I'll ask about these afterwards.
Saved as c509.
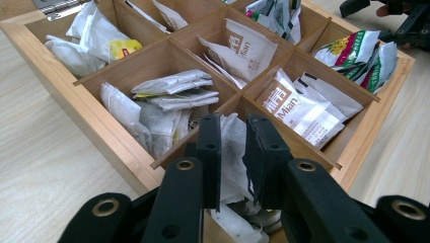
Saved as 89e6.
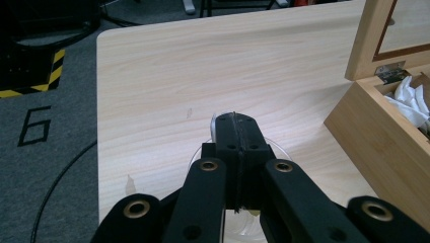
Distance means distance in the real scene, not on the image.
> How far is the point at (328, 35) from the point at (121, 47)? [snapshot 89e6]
36.8 cm
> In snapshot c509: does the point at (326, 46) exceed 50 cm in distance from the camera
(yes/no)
No
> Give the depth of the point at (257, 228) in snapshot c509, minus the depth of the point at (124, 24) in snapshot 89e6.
-137.3 cm
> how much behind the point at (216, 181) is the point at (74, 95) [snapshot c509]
4.7 cm
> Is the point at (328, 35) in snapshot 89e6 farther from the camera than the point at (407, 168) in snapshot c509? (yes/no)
Yes
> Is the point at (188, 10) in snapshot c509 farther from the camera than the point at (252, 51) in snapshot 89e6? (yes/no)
No
